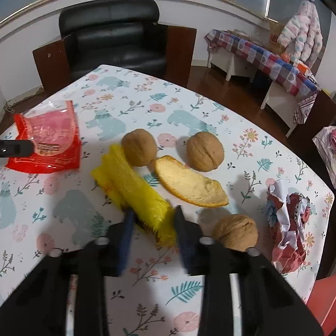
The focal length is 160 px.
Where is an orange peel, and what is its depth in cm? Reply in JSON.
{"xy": [186, 184], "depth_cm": 13.7}
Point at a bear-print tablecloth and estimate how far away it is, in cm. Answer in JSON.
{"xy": [106, 124], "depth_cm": 19.3}
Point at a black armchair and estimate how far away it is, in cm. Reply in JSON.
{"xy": [114, 38], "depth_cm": 84.8}
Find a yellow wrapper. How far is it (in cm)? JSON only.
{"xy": [132, 191], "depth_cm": 11.8}
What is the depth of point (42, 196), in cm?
13.6
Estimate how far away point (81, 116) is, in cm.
20.3
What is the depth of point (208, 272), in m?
0.056
